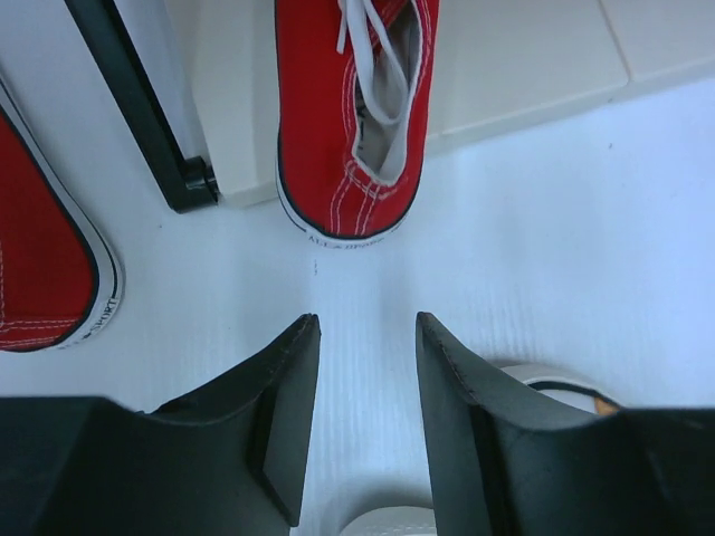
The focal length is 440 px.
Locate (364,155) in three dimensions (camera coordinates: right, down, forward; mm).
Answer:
(1, -42, 163)

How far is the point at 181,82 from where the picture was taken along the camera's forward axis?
242 millimetres

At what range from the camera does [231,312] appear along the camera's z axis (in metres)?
0.231

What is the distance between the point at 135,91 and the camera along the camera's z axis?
0.600 ft

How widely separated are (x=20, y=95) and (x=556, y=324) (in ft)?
1.053

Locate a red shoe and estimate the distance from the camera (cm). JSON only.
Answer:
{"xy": [352, 112], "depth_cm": 16.3}

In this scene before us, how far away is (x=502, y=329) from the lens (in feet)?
0.796

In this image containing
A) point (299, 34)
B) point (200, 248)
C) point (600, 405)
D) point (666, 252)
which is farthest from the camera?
point (666, 252)

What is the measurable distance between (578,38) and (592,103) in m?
0.036

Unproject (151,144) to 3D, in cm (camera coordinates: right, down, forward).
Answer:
(-9.7, -5.7, 19.8)

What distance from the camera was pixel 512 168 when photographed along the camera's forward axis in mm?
254

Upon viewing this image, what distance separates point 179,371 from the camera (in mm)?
225

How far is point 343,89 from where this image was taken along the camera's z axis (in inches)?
6.46

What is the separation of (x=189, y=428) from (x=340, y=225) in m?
0.133

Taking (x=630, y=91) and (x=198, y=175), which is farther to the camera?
(x=630, y=91)

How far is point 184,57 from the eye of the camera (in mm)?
218

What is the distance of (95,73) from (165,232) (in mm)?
99

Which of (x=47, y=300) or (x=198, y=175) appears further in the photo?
(x=198, y=175)
